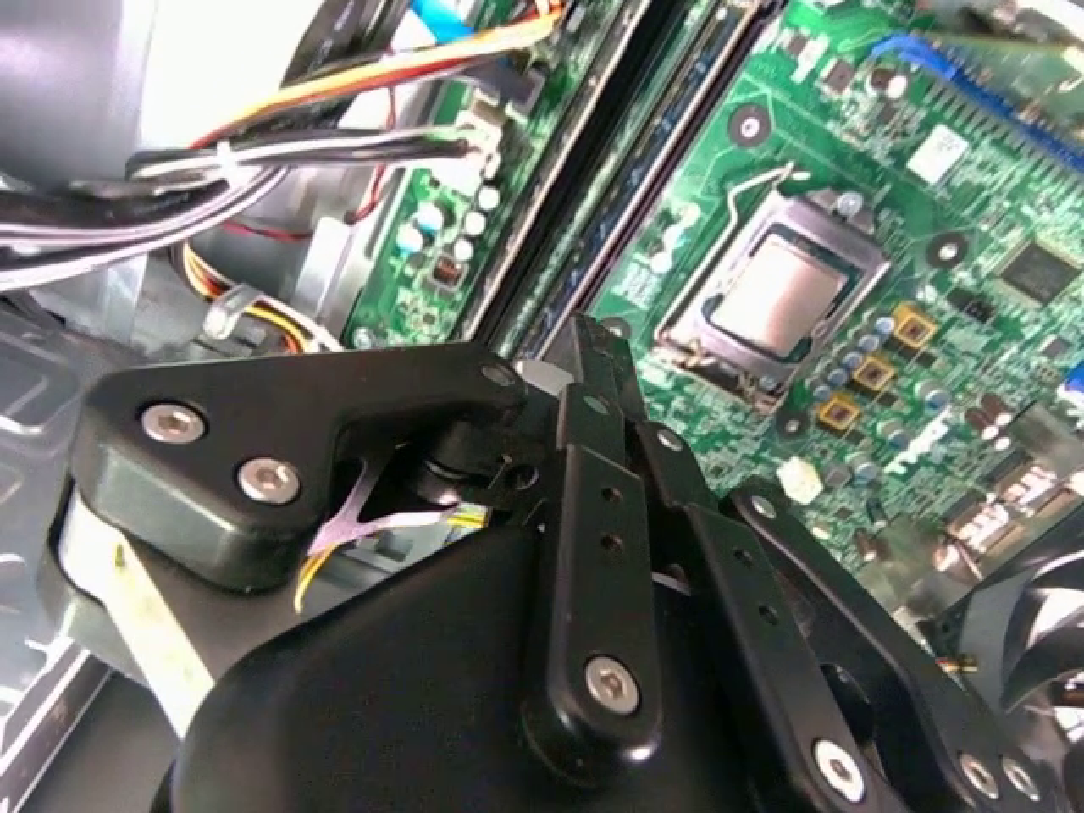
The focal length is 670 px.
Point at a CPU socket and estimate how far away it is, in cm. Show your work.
Pixel: (776, 288)
Edges: (704, 376), (837, 213)
Size in pixels = √((837 - 704)² + (376 - 213)²) = 210 px
Physical size ≈ 6.6 cm
Distance = focal length × physical size / size in pixels = 670 × 6.6 / 210 = 21.1 cm
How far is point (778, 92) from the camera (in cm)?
18.5
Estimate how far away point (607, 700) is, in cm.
6.3
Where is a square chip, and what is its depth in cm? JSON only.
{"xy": [1037, 271], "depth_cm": 20.6}
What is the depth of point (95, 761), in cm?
19.0
